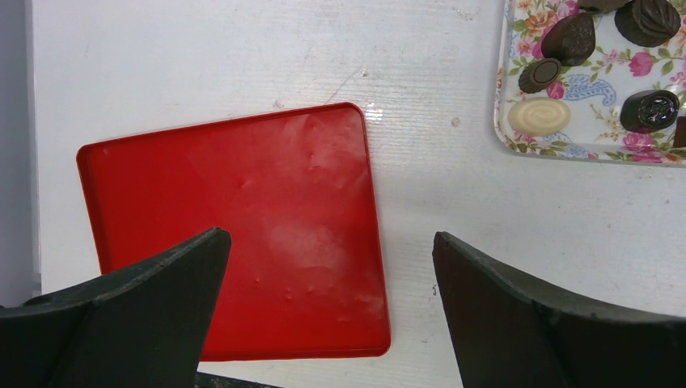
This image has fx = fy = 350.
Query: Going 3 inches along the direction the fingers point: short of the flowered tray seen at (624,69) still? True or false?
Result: true
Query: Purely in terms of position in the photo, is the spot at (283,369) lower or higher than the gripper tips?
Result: In the photo, the spot at (283,369) appears lower than the gripper tips.
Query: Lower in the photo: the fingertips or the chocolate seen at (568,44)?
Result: The fingertips are lower in the photo.
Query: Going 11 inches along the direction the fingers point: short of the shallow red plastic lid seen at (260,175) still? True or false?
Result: false
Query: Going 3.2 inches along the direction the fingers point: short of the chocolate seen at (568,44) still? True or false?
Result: true
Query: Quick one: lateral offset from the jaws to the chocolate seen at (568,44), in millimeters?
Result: Roughly 150 millimeters right.
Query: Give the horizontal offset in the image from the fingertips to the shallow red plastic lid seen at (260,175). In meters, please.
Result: For the shallow red plastic lid seen at (260,175): 0.062 meters left.
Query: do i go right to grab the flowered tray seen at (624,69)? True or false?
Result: true
